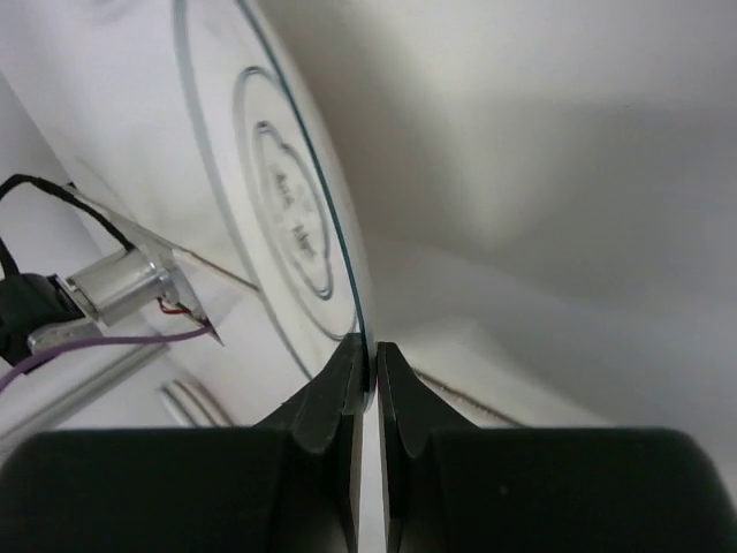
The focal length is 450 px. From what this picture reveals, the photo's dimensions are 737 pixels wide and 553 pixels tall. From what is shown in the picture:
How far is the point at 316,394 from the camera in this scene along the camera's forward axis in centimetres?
9.4

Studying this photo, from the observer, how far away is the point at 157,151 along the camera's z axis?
321 mm

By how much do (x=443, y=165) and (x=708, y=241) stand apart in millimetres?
74

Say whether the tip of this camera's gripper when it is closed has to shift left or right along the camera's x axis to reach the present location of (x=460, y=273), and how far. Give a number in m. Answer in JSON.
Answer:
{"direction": "right", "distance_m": 0.033}

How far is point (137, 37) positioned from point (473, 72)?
0.704ft

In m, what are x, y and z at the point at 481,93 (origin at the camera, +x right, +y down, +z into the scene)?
(0.028, -0.050, 0.120)

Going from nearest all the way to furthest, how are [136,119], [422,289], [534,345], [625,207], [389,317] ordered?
[625,207] < [534,345] < [422,289] < [389,317] < [136,119]

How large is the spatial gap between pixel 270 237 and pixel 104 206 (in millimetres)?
413

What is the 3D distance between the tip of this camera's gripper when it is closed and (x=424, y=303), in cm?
5.0

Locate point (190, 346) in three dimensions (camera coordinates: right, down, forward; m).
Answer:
(-0.270, 0.093, 0.654)

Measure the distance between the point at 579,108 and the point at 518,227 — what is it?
40mm

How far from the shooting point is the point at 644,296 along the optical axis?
0.120 m

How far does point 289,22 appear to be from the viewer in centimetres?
15.5

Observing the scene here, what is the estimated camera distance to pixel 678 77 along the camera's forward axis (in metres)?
0.089

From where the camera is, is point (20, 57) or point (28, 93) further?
point (28, 93)

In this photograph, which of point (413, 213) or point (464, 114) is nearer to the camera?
point (464, 114)

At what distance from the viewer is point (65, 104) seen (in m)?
0.430

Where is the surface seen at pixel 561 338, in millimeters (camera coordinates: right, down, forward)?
(61, 19, 149)

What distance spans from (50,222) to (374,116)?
0.794m

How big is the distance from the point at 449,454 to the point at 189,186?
31.6 centimetres

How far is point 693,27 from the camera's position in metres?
0.083

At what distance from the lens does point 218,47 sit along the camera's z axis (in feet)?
0.632

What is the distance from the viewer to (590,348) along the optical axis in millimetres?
143

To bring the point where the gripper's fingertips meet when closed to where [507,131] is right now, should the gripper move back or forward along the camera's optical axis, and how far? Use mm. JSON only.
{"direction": "back", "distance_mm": 27}

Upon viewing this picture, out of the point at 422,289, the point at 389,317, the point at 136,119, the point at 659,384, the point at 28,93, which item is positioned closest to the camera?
the point at 659,384

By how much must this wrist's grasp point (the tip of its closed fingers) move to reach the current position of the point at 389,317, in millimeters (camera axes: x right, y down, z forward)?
(9, -5, 70)

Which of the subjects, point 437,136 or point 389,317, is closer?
point 437,136
